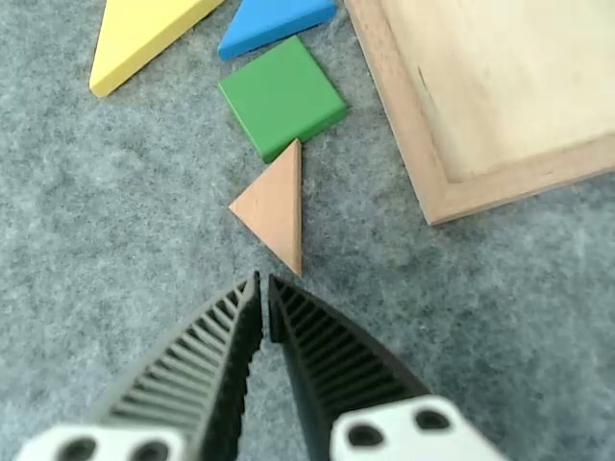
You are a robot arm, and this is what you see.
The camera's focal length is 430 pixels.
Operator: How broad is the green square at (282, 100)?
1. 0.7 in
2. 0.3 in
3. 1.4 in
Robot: 3
